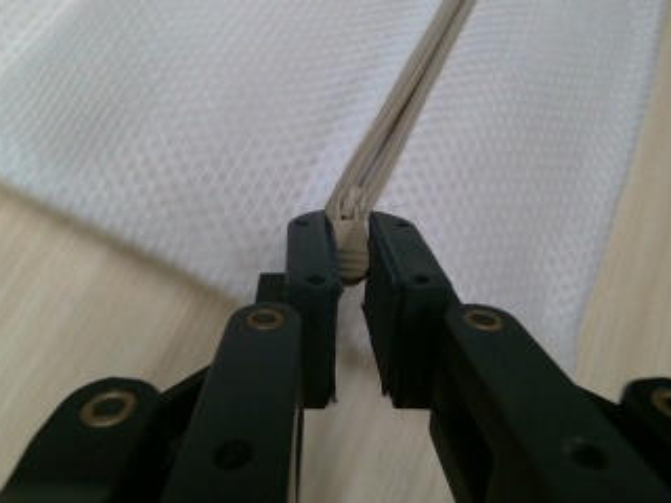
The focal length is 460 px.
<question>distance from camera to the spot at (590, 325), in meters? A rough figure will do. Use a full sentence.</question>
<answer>The distance from the camera to the spot at (590, 325) is 0.15 meters.</answer>
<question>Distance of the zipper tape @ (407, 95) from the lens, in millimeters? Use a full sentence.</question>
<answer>Looking through the camera, the zipper tape @ (407, 95) is about 161 millimeters away.</answer>
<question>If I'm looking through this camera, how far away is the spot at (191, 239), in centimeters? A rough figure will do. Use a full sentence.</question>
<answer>In camera coordinates, the spot at (191, 239) has a depth of 13 centimeters.</answer>
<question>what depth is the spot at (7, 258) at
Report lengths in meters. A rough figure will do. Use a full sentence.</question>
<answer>Relative to the camera, the spot at (7, 258) sits at a depth of 0.12 meters.</answer>
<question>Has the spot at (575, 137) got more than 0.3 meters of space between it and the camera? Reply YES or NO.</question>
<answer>NO</answer>
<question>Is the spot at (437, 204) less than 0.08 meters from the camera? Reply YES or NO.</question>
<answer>NO</answer>
